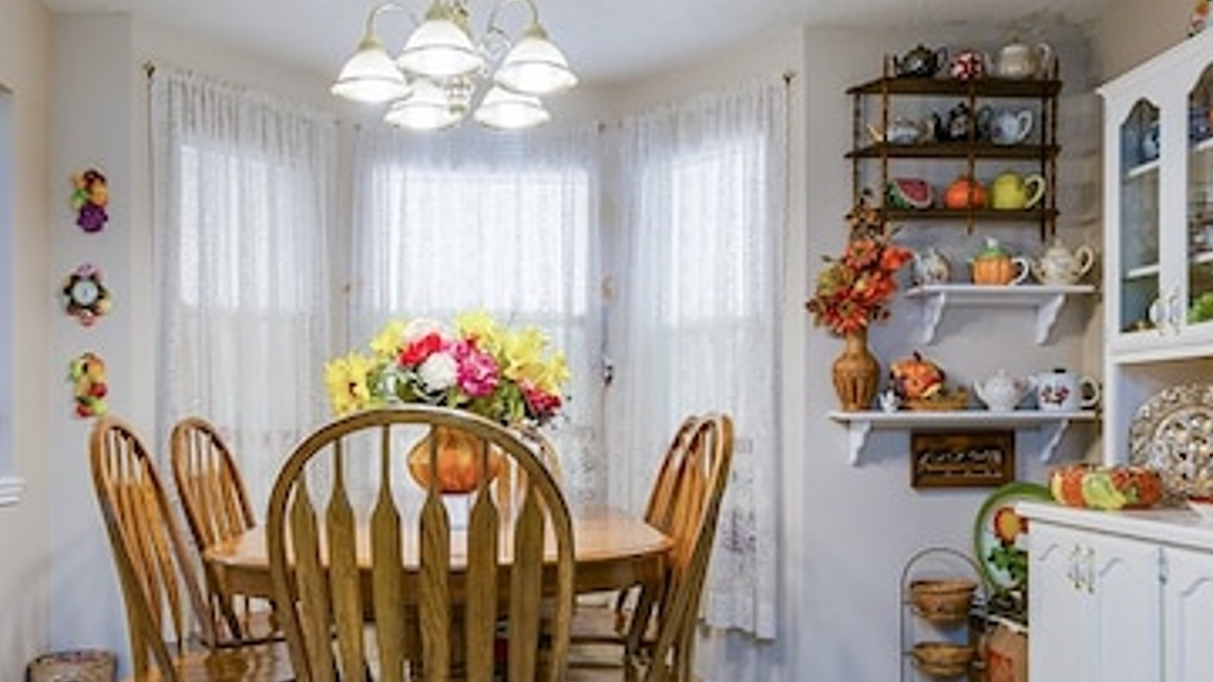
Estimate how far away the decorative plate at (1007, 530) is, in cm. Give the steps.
Edge pixels: (1031, 481), (995, 591)
Real span ≈ 40.0 cm
Span in pixels = √((1031 - 995)² + (591 - 481)²) = 116 px
Focal length ≈ 1060 px
Distance from the camera = focal length × real span / span in pixels = 1060 × 40.0 / 116 = 365.5 cm
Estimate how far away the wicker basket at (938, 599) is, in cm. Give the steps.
Edge pixels: (908, 597), (976, 597)
Real span ≈ 23.2 cm
Span in pixels = 976 - 908 = 68 px
Distance from the camera = focal length × real span / span in pixels = 1060 × 23.2 / 68 = 361.6 cm
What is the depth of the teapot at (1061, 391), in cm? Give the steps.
Edge pixels: (1031, 390), (1100, 390)
Real span ≈ 23.7 cm
Span in pixels = 1100 - 1031 = 69 px
Distance from the camera = focal length × real span / span in pixels = 1060 × 23.7 / 69 = 364.1 cm
